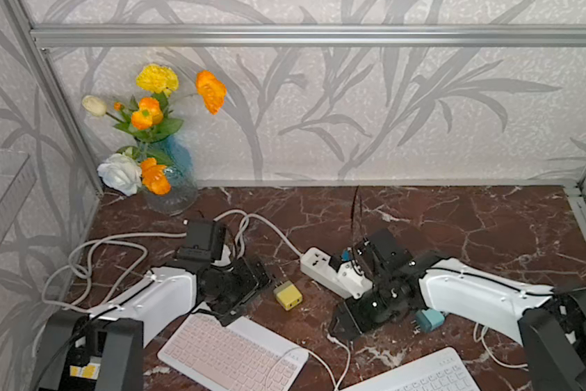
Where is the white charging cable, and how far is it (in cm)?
(484, 340), 95.3 cm
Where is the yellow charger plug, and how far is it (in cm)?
(287, 293), 101.6 cm
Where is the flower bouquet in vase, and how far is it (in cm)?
(157, 168), 90.3 cm
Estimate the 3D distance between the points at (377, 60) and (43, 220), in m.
0.76
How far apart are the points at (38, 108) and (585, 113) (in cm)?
115.6
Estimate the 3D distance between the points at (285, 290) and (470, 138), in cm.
55.9
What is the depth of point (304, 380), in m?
0.92
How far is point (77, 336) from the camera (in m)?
0.53
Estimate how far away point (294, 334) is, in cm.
98.5
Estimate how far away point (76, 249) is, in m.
1.12
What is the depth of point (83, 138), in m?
1.14
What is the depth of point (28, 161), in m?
0.77
